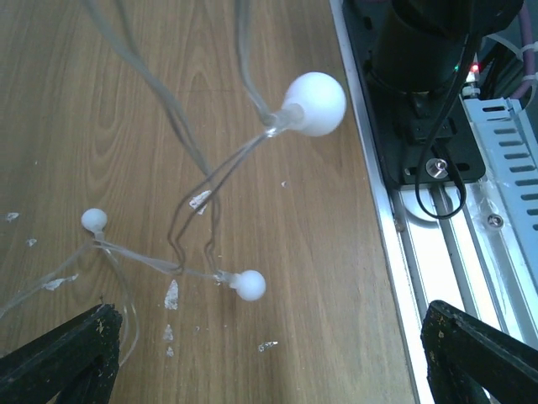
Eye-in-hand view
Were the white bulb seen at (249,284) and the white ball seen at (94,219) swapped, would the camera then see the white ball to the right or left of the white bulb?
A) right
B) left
A)
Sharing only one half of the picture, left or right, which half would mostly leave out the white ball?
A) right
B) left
A)
